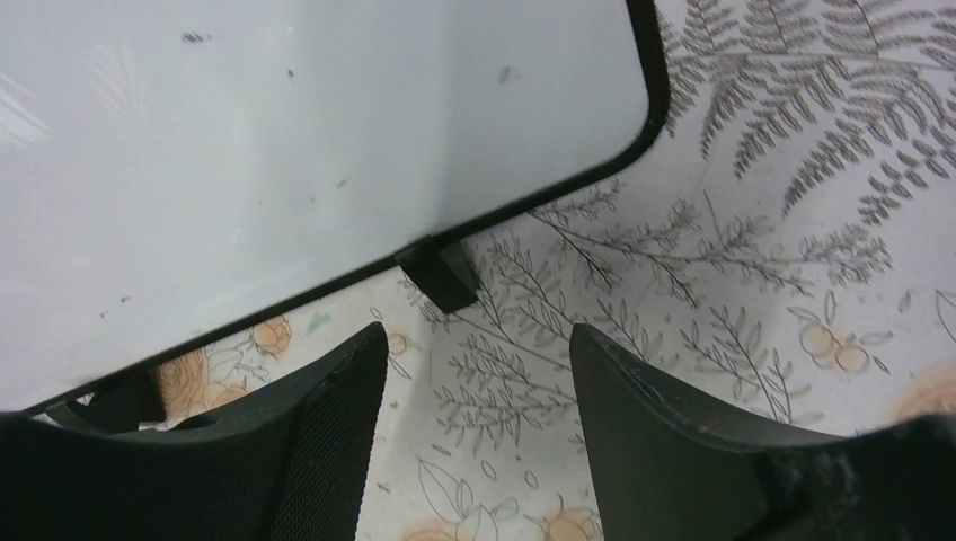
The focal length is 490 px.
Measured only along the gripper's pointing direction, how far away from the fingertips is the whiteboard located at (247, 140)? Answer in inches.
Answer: 0.9 inches
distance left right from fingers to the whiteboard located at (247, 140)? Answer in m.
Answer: Left: 0.059 metres
